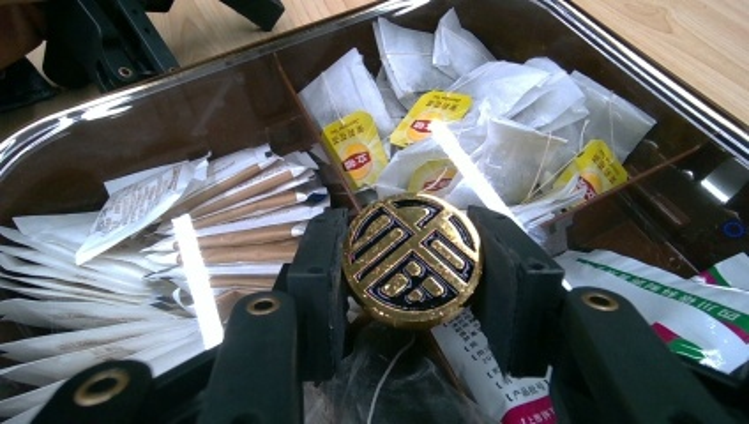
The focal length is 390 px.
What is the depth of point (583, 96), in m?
0.153
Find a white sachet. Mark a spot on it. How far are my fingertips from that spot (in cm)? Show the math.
Where the fingertips would meet: at (404, 234), depth ≈ 11.2 cm
White sachet: at (341, 92), depth ≈ 17.4 cm
Forward = object depth - fingertip depth = 17.4 - 11.2 = 6.2 cm
Right of the fingertips ≈ -2.3 cm
Down from the fingertips ≈ -6.0 cm
Distance = √(forward² + right² + down²) = √(6.2² + (-2.3)² + (-6.0)²) = 8.9 cm
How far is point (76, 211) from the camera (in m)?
0.171
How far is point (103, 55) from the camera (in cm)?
17.1
